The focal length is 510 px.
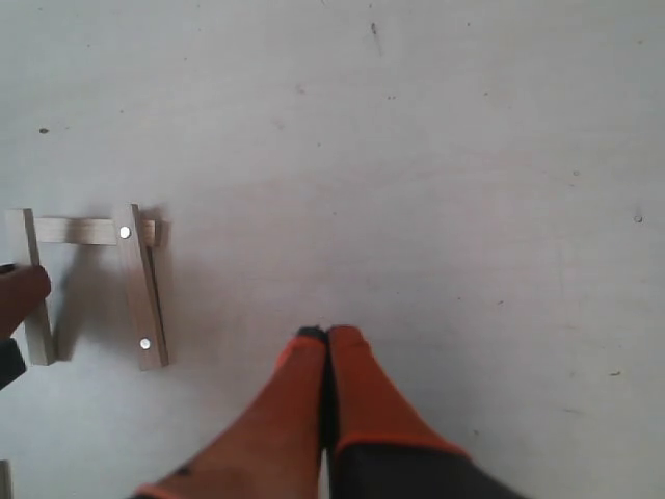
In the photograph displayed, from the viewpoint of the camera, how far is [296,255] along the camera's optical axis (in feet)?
1.043

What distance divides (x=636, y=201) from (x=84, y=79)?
0.373 m

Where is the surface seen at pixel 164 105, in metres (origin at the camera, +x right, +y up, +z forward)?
(-0.116, 0.086, 0.360)

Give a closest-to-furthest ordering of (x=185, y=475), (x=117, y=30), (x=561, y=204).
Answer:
(x=185, y=475) → (x=561, y=204) → (x=117, y=30)

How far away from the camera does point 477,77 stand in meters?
0.294

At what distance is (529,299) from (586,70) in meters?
0.126

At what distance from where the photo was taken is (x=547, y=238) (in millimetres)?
274

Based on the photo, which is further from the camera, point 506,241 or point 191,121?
point 191,121

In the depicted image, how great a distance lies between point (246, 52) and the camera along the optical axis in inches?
13.53

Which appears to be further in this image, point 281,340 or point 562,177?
point 281,340

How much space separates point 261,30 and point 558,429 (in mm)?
295

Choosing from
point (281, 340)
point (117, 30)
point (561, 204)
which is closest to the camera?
point (561, 204)

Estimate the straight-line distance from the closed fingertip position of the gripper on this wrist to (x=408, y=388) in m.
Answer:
0.184

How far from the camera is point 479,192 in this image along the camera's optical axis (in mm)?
287

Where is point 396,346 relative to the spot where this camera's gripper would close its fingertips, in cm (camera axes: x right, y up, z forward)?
(3.8, -3.6, 17.3)

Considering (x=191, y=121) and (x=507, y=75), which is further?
(x=191, y=121)

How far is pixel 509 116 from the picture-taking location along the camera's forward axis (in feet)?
0.939

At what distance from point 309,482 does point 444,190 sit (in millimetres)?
245

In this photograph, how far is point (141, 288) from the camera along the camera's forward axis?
1.115ft

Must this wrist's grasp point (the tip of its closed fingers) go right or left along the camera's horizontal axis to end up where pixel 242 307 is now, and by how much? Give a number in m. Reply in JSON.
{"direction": "left", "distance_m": 0.056}

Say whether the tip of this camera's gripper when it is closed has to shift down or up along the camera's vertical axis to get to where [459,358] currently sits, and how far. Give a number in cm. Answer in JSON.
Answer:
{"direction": "down", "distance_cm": 3.9}

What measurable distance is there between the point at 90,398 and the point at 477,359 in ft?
0.851

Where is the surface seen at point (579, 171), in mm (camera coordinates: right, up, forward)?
(131, 30, 272)

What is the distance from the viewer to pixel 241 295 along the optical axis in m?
0.327

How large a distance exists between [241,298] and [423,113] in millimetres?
160

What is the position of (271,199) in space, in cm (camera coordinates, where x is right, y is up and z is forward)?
(-3.8, 1.9, 32.7)

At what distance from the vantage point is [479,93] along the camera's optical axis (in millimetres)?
293
